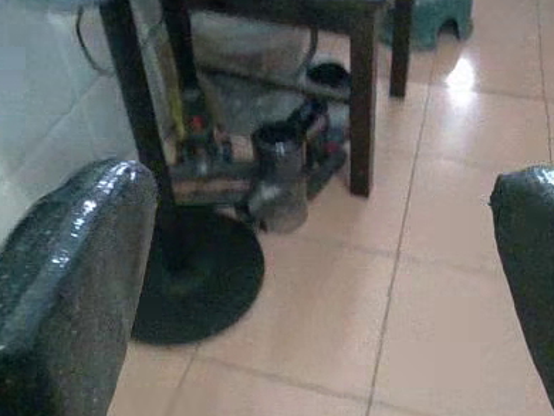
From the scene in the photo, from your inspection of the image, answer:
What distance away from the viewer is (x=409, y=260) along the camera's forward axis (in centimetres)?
100.7

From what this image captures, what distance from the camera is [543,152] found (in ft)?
3.853

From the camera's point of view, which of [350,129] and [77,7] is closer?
[77,7]

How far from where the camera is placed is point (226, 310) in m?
0.942

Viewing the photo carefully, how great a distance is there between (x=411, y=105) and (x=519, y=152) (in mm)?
260

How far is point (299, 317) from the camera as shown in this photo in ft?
3.107

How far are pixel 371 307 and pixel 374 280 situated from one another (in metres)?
0.053

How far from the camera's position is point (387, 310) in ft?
3.103

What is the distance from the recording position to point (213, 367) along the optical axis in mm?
901

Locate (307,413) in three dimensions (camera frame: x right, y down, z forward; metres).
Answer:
(0.046, 0.296, 0.851)

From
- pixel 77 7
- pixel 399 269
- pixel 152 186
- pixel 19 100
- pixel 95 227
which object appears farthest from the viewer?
pixel 399 269

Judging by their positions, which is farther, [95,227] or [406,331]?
[406,331]

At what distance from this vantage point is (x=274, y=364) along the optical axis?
2.949 ft

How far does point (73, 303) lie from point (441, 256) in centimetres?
99.3

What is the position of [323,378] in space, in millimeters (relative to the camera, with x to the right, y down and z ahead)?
(71, 254, 880)

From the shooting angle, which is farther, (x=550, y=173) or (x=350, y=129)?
(x=350, y=129)

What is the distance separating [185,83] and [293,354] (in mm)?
510

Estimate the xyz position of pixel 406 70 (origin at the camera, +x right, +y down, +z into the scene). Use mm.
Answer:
(290, -307, 1257)

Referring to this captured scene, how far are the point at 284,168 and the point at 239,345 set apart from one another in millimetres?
295

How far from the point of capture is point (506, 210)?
0.098m

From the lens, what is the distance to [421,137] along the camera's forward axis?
1.224m

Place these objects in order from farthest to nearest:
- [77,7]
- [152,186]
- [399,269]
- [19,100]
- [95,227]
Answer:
[399,269], [19,100], [77,7], [152,186], [95,227]

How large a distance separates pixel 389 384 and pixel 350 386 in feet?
0.195
